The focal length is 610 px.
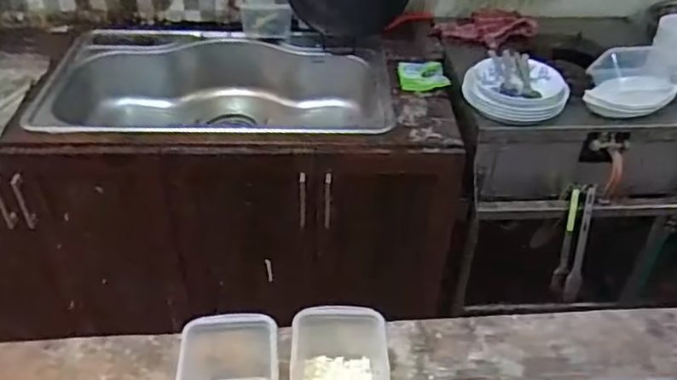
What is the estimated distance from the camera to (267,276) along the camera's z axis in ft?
4.979

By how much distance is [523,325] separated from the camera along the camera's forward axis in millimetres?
800

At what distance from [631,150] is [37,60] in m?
1.443

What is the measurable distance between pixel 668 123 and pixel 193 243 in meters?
1.166

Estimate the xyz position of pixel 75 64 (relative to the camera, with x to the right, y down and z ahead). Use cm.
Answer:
(-67.6, -32.3, 156.0)

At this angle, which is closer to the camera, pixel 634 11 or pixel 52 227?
pixel 52 227

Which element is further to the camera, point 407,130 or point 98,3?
point 98,3

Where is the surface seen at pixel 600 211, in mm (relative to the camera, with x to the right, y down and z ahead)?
(585, 49, 1356)

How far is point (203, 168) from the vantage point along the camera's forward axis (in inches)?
53.98

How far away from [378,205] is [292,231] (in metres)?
0.213

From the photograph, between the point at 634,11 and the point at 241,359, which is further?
the point at 634,11

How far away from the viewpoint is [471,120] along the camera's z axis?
136.2 cm

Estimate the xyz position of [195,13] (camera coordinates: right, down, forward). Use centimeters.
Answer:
(-40.8, -50.5, 173.3)

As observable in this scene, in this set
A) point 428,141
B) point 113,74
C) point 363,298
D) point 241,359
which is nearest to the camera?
point 241,359

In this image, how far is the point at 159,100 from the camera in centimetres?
172.0

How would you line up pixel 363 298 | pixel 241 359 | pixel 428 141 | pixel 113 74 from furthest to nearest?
1. pixel 113 74
2. pixel 363 298
3. pixel 428 141
4. pixel 241 359

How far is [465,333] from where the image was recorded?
2.602ft

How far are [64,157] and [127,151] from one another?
0.134 metres

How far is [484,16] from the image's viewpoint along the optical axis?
1.622 metres

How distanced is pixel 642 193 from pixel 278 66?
99.8 centimetres

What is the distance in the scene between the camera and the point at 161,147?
1.333 meters

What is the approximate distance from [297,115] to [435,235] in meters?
0.596

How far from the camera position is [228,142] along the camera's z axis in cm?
132.7
